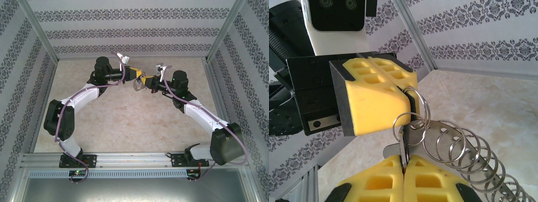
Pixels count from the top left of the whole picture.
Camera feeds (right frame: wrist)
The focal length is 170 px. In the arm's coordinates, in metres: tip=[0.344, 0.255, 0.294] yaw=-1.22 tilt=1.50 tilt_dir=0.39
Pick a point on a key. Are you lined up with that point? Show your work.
Key: at (403, 145)
Going straight down, the gripper lands at: (404, 165)
Offset right in the image ≈ 0.007 m
Offset up in the image ≈ 0.002 m
Image right, in the arm's axes = (cos(yaw), sin(yaw)) = (cos(-1.22), sin(-1.22)) = (0.344, -0.939)
Image up, in the arm's axes = (-sin(yaw), cos(yaw)) = (0.939, 0.344)
Move = offset right × image right + offset up × image up = 0.007 × (0.344, -0.939) + 0.002 × (0.939, 0.344) = (0.004, -0.006) m
New position = tip + move = (0.344, 0.255) + (0.004, -0.006) = (0.348, 0.249) m
Length of the move = √(0.004² + (-0.006)²) = 0.007 m
Lined up (within 0.02 m)? 0.007 < 0.02, so yes
